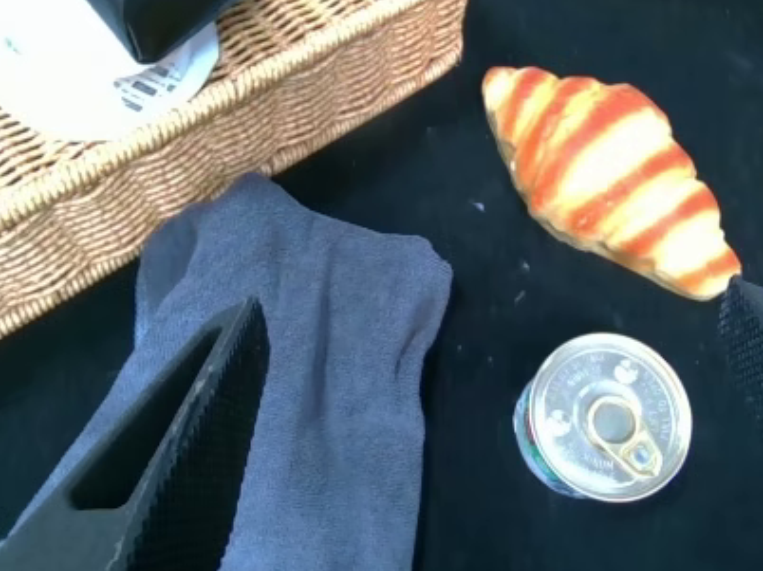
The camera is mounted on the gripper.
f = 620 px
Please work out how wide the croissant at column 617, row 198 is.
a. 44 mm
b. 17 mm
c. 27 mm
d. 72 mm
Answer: d
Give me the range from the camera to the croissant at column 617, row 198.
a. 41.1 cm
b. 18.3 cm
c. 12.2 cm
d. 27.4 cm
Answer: d
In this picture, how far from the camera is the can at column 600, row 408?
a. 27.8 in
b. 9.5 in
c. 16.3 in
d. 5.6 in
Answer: b
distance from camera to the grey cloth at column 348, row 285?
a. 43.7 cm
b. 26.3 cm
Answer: b
